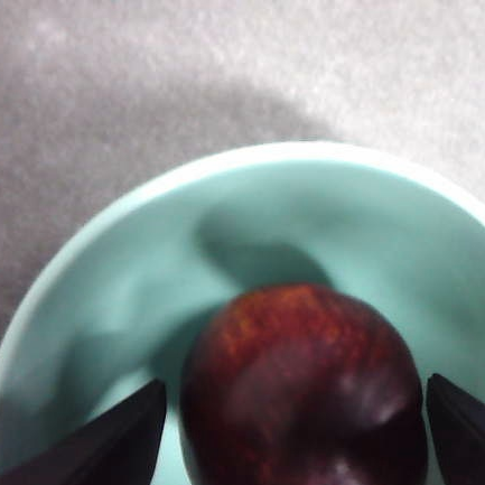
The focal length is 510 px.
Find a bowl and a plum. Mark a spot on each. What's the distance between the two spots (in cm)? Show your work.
Bowl: at (100, 291), depth ≈ 11.4 cm
Plum: at (305, 411), depth ≈ 9.8 cm
Gap across the image ≈ 5.1 cm
Depth gap = 11.4 − 9.8 = 1.6 cm
Straight-line distance = √(gap across the image² + depth gap²) = √(5.1² + 1.6²) = 5.3 cm
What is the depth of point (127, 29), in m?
0.141
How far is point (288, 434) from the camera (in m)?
0.098
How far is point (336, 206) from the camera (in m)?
0.123
